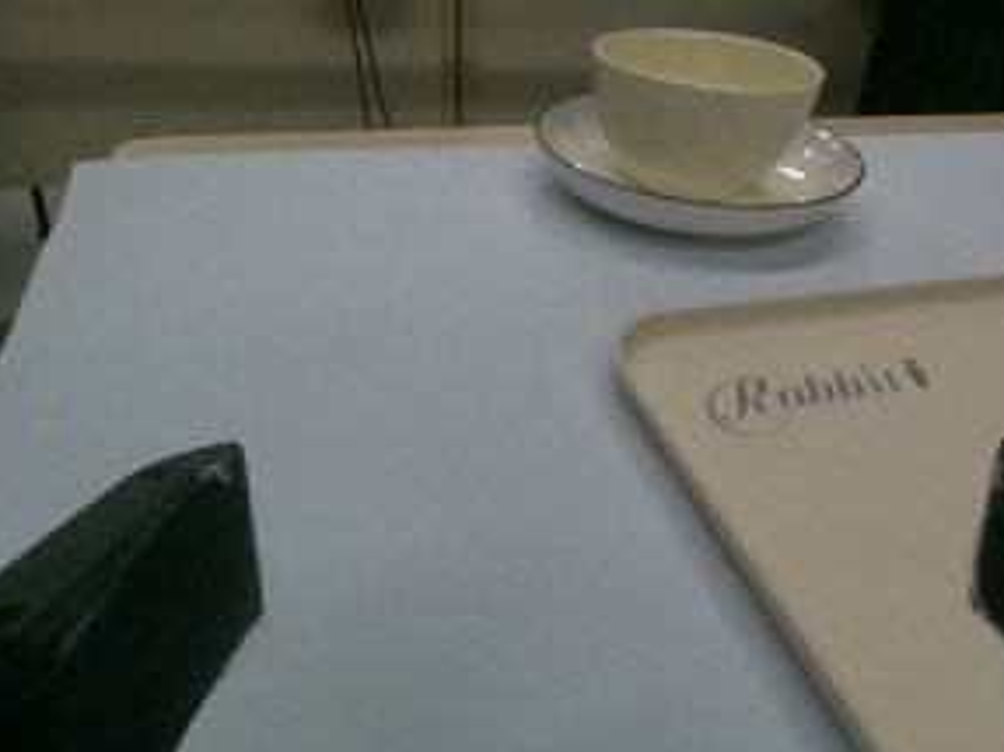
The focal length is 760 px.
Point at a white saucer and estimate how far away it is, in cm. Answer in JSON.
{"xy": [757, 215], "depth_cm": 36.1}
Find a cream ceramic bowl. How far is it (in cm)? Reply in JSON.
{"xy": [704, 96], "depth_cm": 35.4}
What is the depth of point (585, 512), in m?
0.240
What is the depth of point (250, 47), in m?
1.328
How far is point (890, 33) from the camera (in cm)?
131.8
